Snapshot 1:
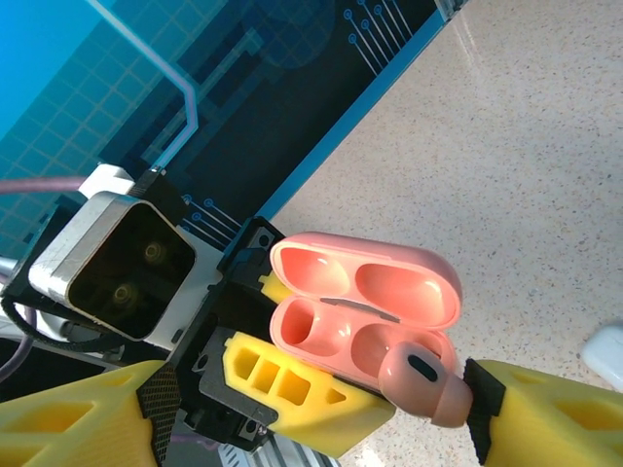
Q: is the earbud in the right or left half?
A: right
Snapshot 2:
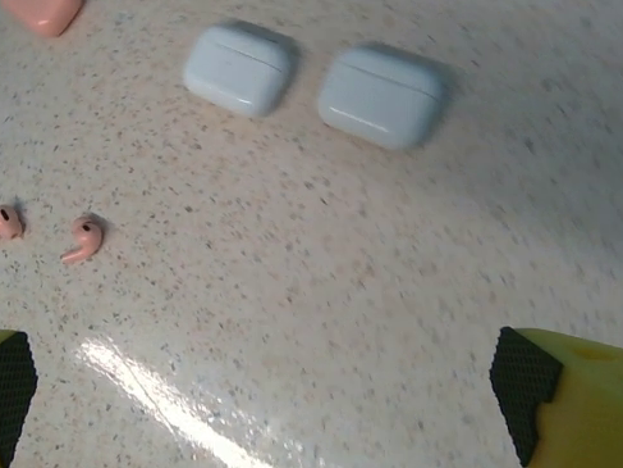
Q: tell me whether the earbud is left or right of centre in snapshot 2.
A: left
